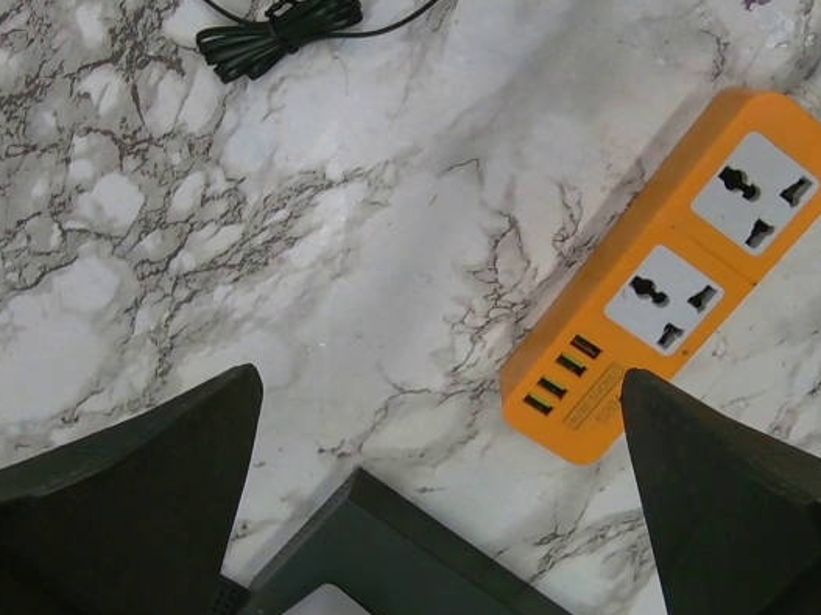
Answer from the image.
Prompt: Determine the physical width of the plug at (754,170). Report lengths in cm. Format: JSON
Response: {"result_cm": 5.5}

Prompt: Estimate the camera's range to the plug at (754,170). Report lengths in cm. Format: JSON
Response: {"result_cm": 21.3}

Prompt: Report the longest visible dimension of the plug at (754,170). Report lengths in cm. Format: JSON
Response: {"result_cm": 15.7}

